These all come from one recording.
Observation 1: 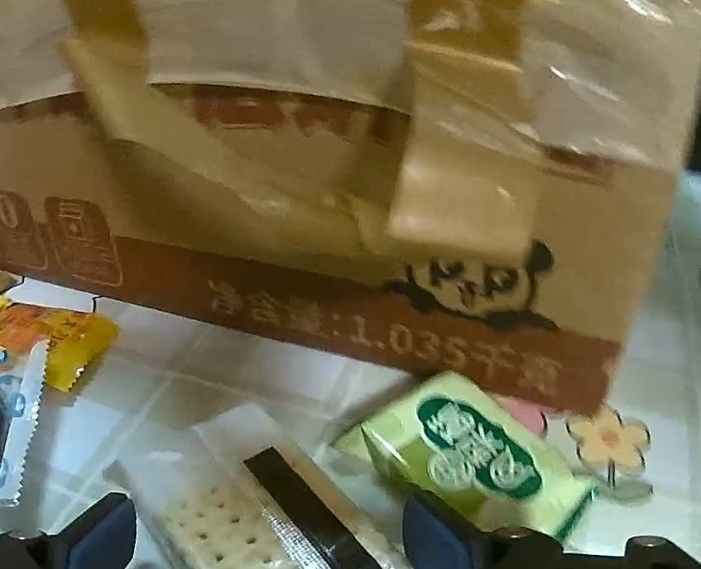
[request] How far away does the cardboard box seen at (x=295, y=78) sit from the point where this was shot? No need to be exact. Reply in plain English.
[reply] The distance between the camera and the cardboard box seen at (x=295, y=78) comes out to 17 centimeters.
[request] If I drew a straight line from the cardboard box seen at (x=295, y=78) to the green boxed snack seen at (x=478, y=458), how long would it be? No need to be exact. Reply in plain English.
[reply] In the real scene, the cardboard box seen at (x=295, y=78) and the green boxed snack seen at (x=478, y=458) are separated by 12 centimeters, point to point.
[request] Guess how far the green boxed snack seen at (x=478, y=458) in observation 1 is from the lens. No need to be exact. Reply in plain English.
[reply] The green boxed snack seen at (x=478, y=458) in observation 1 is at a depth of 17 centimeters.
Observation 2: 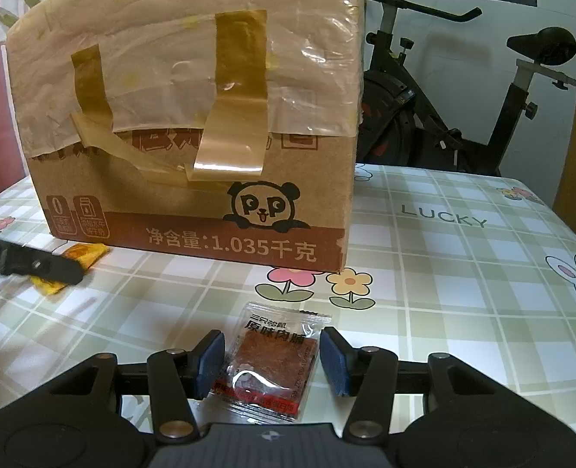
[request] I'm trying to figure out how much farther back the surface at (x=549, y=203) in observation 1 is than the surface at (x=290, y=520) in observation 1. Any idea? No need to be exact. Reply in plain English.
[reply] From the viewpoint, the surface at (x=549, y=203) in observation 1 is farther than the surface at (x=290, y=520) in observation 1 by approximately 3 centimeters.
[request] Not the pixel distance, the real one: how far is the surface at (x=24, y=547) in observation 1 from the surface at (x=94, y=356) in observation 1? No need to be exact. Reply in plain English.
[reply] The real-world distance between the surface at (x=24, y=547) in observation 1 and the surface at (x=94, y=356) in observation 1 is approximately 16 centimeters.
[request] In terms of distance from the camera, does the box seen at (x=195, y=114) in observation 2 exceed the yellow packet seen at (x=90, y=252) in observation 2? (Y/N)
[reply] N
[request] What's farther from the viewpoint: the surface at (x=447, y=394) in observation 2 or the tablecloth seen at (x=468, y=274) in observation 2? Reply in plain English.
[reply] Seen from the camera, of the surface at (x=447, y=394) in observation 2 and the tablecloth seen at (x=468, y=274) in observation 2 the further one is the tablecloth seen at (x=468, y=274) in observation 2.
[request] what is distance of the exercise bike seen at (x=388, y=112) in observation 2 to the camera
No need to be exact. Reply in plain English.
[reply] From where the picture was taken, the exercise bike seen at (x=388, y=112) in observation 2 is about 116 centimeters away.
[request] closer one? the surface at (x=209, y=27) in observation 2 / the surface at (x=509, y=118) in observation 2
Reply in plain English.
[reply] Between the surface at (x=209, y=27) in observation 2 and the surface at (x=509, y=118) in observation 2, the one more in the foreground is the surface at (x=209, y=27) in observation 2.
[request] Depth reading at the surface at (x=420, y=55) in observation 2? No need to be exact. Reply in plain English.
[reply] The surface at (x=420, y=55) in observation 2 lies at roughly 121 centimeters from the camera.
